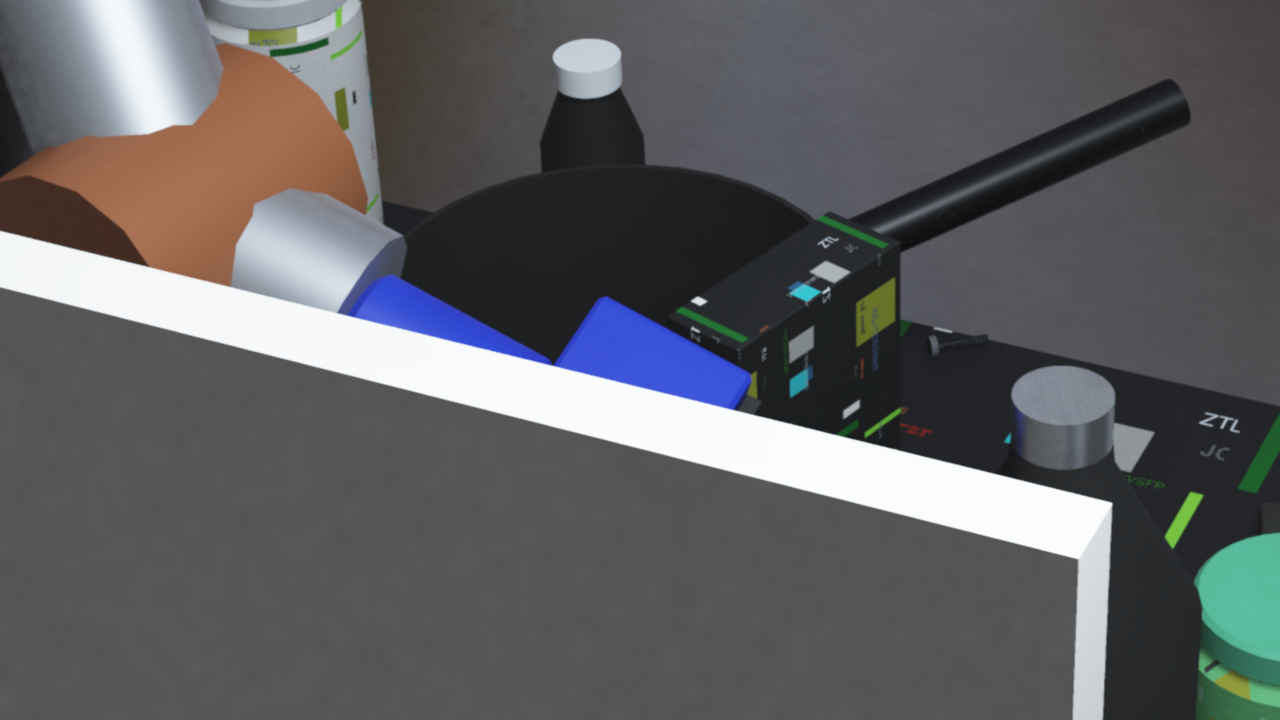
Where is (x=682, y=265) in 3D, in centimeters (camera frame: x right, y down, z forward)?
(1.9, -4.2, 151.7)

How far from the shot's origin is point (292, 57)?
156.9cm

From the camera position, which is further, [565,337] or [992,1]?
[992,1]

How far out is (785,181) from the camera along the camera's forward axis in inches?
133.14

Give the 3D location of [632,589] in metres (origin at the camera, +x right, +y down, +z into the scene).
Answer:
(-0.002, 0.050, 0.759)

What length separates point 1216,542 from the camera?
1.448 m

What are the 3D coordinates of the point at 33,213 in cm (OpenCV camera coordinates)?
(-19.3, -4.7, 109.6)

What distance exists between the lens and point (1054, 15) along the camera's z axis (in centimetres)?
363.0

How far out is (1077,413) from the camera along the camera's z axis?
998 millimetres

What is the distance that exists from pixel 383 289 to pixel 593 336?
7.0 centimetres

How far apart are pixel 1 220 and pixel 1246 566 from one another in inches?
18.28

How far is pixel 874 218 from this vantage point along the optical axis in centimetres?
144.7

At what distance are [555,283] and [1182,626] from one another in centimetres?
54.4

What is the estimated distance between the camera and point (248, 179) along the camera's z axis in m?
1.110

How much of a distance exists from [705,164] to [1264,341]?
1.987ft

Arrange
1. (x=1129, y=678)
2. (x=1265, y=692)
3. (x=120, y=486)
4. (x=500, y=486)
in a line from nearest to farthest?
(x=500, y=486)
(x=120, y=486)
(x=1129, y=678)
(x=1265, y=692)

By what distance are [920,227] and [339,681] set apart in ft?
2.199

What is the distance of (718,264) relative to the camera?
1.509m

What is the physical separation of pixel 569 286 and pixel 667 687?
0.764 meters

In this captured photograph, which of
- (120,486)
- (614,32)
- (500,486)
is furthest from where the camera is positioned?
(614,32)

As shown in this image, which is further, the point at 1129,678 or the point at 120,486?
the point at 1129,678

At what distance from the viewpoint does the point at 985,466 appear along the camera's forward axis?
1.499 metres
